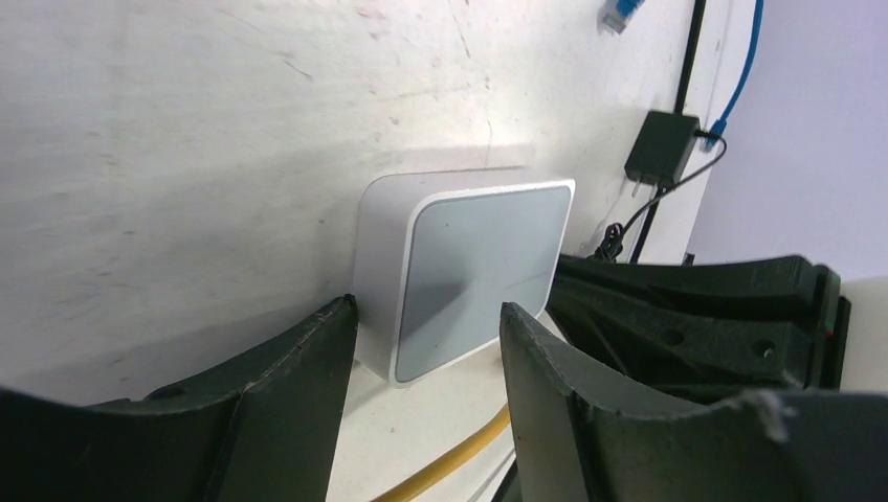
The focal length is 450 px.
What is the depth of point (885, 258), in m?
0.575
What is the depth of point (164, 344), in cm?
10.8
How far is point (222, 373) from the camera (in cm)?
8.4
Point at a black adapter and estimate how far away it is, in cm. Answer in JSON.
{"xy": [670, 131], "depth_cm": 30.8}
